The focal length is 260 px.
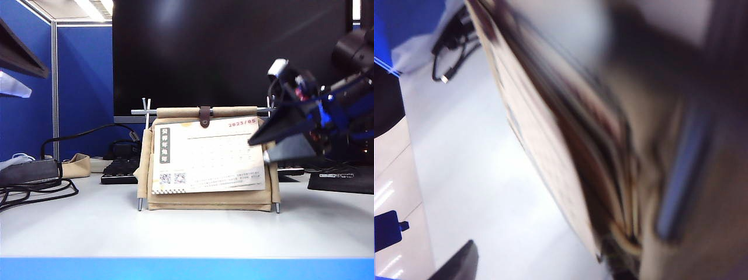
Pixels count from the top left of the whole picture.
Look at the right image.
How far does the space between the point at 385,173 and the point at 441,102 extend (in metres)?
2.06

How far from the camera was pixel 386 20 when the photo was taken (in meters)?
0.45

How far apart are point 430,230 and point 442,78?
0.23m

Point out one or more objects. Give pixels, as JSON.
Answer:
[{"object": "page", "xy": [543, 152]}]

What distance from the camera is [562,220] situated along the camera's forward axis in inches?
7.59

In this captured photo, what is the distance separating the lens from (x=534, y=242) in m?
0.20

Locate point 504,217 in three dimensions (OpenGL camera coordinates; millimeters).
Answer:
(-50, -66, -221)

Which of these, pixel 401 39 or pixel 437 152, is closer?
pixel 437 152

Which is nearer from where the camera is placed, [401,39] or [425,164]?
[425,164]

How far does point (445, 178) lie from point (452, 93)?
13.3 centimetres

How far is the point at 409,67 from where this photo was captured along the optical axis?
465mm

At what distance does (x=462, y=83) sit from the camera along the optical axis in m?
0.36

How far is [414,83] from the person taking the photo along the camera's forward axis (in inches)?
17.70

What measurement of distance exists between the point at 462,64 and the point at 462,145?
15.1 centimetres

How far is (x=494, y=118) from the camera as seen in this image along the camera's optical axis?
292 millimetres

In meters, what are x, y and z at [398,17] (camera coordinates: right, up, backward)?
(-0.283, 0.208, -0.455)

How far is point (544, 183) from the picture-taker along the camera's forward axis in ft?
0.71

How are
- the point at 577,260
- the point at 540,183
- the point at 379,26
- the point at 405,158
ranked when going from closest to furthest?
the point at 577,260, the point at 540,183, the point at 379,26, the point at 405,158
